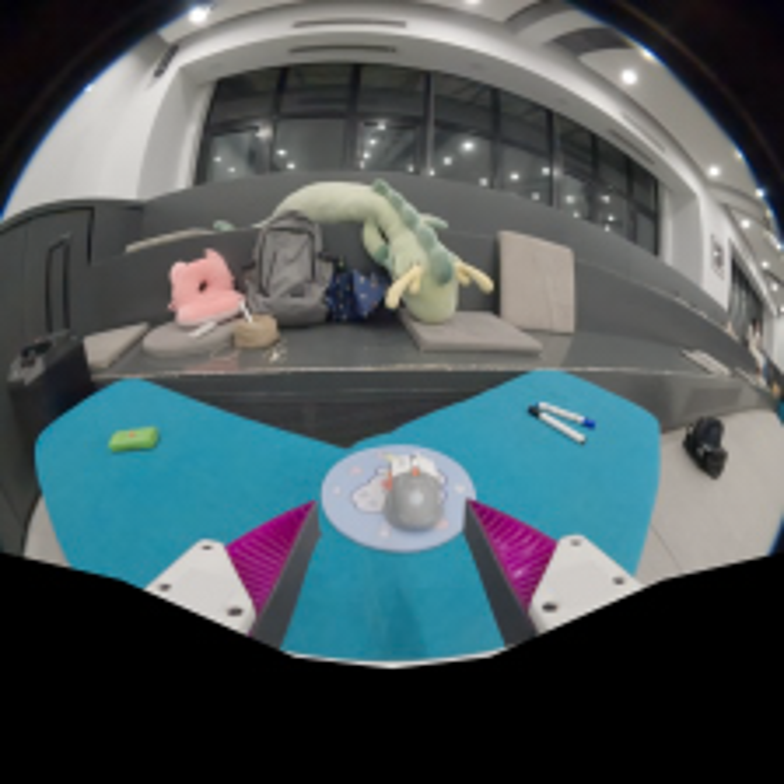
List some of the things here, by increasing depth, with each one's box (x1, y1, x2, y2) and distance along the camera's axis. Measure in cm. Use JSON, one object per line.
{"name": "gray ball", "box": [385, 472, 444, 532], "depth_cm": 32.5}
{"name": "light blue round mat", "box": [322, 444, 476, 553], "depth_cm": 37.9}
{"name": "gray backpack", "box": [245, 210, 332, 326], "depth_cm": 101.3}
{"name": "green dragon plush", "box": [273, 178, 494, 322], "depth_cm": 102.2}
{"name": "pink plush pillow", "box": [168, 248, 242, 326], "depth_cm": 103.0}
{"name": "beige seat cushion", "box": [399, 308, 542, 354], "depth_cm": 105.6}
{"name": "dark blue bag", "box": [326, 270, 388, 322], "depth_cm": 110.6}
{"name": "beige seat cushion", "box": [500, 231, 578, 332], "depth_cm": 129.2}

